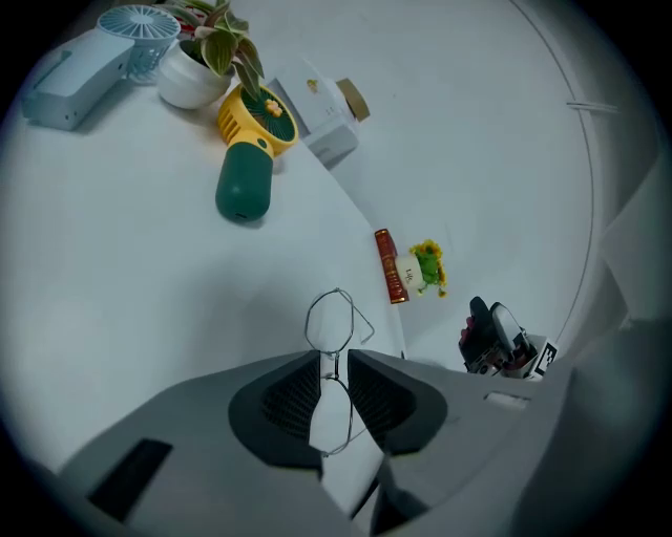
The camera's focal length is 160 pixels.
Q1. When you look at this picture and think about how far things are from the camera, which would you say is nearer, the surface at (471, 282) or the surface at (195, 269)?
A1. the surface at (195, 269)

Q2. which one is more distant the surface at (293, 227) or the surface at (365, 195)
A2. the surface at (365, 195)

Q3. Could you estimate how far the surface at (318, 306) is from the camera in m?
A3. 0.176 m

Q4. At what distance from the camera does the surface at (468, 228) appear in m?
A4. 0.601 m

